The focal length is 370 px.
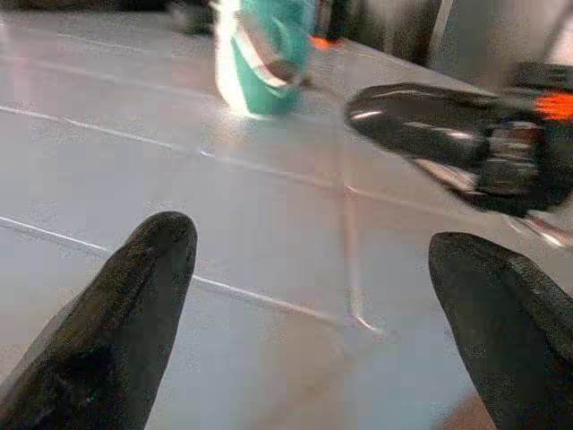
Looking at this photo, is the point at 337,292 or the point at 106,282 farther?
the point at 337,292

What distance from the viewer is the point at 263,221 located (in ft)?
0.68

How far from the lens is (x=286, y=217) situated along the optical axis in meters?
0.21

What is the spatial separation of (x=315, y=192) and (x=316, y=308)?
0.09 metres

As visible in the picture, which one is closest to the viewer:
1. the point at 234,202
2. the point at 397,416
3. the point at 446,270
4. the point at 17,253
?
the point at 446,270

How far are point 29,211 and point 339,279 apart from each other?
167mm

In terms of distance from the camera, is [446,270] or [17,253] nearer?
[446,270]

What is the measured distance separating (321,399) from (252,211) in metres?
0.11

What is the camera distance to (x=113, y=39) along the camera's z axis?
1.638 feet

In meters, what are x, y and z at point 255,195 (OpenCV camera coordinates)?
(-0.022, -0.011, 0.227)

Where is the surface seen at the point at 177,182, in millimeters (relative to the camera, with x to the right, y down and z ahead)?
(-72, -20, 229)

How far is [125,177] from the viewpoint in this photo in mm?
226

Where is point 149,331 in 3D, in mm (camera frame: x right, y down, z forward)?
(-27, 23, 69)

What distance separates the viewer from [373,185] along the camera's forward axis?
0.817 ft

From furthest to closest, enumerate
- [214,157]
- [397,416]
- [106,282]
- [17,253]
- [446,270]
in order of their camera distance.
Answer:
[214,157], [17,253], [397,416], [446,270], [106,282]

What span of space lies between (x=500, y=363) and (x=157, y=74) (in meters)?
0.41

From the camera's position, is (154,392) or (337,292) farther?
(337,292)

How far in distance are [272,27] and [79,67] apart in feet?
0.83

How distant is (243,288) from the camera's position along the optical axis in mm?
165

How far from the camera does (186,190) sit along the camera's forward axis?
0.22 metres

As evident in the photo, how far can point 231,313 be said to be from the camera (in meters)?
0.15

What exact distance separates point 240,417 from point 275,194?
0.14 meters

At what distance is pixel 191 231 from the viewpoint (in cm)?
9.6
